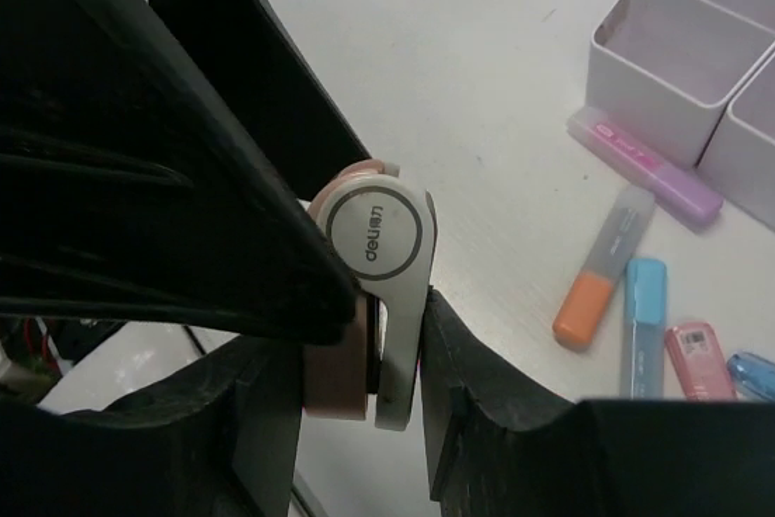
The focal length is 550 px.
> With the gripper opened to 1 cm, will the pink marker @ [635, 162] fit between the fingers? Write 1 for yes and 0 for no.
0
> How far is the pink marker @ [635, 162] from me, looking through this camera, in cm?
37.3 cm.
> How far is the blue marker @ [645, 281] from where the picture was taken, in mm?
337 mm.
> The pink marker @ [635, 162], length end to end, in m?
0.117 m.
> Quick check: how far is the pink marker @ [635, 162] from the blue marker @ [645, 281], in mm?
87 mm.
